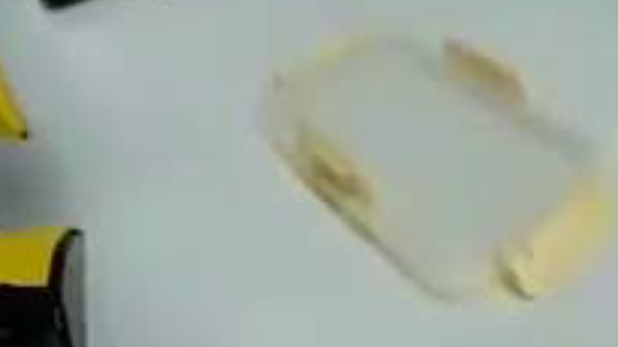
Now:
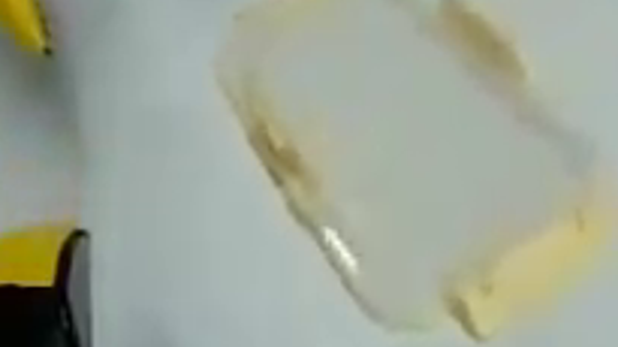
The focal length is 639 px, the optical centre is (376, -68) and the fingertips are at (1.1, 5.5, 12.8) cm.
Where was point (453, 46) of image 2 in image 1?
[457, 81]
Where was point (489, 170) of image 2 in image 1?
[509, 170]
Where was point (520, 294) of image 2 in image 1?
[557, 256]
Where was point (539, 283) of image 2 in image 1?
[573, 244]
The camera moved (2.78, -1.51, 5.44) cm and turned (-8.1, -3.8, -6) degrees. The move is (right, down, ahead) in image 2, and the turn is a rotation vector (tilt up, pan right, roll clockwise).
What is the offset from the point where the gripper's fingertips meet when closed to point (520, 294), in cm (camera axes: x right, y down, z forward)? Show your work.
Match in image 1: (557, 256)
Lens distortion: significant, but it mostly cancels in the depth
Without the rotation = (557, 256) rotated by (8.1, 3.8, 6) degrees = (562, 172)
Parallax in y = 172 - 294 = -122 px
Pixels from centre = 172 - (-68) = 240 px
Depth = (focal length × move down - pixels from centre × move ahead) / parallax = (639 × (-1.51) - 240 × 5.44) / (-122) = (-964.89 - 1305.6) / (-122) = -2270.49 / (-122) = 18.6 cm
Right of the camera ≈ 4.8 cm
Down from the camera ≈ 12.1 cm
From the fingertips = (right, down, depth) - fingertips = (4.8, 12.1, 18.6) - (1.1, 5.5, 12.8) = (3.7, 6.6, 5.8) cm
Between the fingers? no
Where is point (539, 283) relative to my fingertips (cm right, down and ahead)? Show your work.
Match in image 1: (573, 244)
Lens distortion: significant, but it mostly cancels in the depth
Without the rotation = (573, 244) rotated by (8.1, 3.8, 6) degrees = (579, 164)
Parallax in y = 164 - 283 = -119 px
Pixels from centre = 164 - (-68) = 232 px
Depth = (focal length × move down - pixels from centre × move ahead) / parallax = (639 × (-1.51) - 232 × 5.44) / (-119) = (-964.89 - 1262.08) / (-119) = -2226.97 / (-119) = 18.7 cm
Right of the camera ≈ 5.5 cm
Down from the camera ≈ 11.8 cm
From the fingertips = (right, down, depth) - fingertips = (5.5, 11.8, 18.7) - (1.1, 5.5, 12.8) = (4.4, 6.3, 5.9) cm
Between the fingers? no
